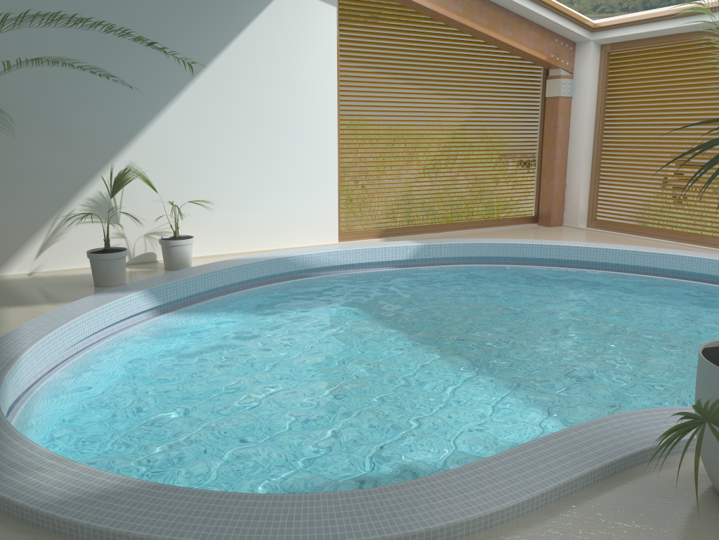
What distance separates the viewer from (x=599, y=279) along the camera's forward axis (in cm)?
811

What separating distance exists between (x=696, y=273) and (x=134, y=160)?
720 centimetres

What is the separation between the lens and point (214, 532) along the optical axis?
7.98 ft

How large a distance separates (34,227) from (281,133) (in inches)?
128

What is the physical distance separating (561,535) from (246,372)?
2.98 metres

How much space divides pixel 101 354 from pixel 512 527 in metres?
4.01

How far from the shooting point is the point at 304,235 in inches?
349

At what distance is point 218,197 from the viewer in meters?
8.14

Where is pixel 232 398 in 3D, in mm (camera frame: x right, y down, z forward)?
(-911, 921, 4476)

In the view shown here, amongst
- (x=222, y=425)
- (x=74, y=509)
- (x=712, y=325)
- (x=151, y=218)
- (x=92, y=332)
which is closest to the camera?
(x=74, y=509)

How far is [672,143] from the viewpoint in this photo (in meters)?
9.52

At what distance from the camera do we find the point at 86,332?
540cm

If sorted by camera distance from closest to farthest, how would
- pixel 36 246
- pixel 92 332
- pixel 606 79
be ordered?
pixel 92 332, pixel 36 246, pixel 606 79

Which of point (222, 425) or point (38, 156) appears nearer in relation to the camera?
point (222, 425)

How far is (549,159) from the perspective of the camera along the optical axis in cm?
1069

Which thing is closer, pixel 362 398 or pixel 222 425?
pixel 222 425

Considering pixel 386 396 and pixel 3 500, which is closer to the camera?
pixel 3 500

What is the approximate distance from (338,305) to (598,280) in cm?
352

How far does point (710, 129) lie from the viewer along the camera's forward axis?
29.5ft

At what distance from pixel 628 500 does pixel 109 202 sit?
6572 mm

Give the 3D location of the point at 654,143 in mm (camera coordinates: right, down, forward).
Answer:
(4652, -1986, 9812)

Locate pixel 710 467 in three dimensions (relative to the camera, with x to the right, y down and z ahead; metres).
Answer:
(1.55, 0.87, 2.75)

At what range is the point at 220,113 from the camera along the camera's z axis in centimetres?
796
